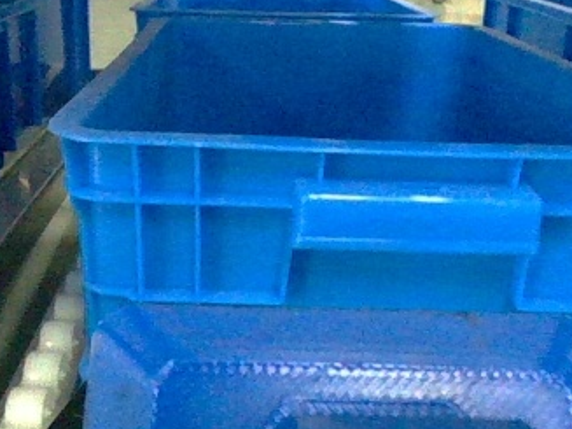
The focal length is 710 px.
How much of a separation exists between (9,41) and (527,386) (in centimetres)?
75.7

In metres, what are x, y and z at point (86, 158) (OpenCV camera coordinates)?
(-0.086, -0.024, 0.301)

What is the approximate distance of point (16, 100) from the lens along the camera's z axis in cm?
78.0

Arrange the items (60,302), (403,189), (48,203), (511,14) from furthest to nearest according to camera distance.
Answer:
(511,14)
(48,203)
(60,302)
(403,189)

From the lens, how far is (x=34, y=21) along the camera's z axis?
79.4 centimetres

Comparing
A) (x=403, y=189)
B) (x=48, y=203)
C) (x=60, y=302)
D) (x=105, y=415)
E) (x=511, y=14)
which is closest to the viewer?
(x=105, y=415)

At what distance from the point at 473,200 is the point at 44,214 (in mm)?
436

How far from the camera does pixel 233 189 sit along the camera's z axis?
30.7 cm

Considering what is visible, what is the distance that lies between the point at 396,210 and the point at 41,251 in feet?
1.22

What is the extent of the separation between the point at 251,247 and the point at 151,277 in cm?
4.9

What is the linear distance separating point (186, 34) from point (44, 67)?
0.900ft

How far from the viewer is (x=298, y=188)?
0.985 ft

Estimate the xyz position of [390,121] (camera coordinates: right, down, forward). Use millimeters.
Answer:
(106, -95, 733)

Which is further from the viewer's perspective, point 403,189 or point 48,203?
point 48,203

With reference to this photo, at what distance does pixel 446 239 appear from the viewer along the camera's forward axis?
0.997 ft

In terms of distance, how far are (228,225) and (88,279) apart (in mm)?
73

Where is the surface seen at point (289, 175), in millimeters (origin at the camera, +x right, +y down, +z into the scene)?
(1, -16, 304)

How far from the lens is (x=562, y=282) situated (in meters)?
0.33

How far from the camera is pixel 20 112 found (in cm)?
79.5

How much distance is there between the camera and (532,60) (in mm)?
563

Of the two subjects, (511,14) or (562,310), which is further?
(511,14)

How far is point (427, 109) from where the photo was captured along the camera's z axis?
0.73 m

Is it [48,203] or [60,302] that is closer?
[60,302]
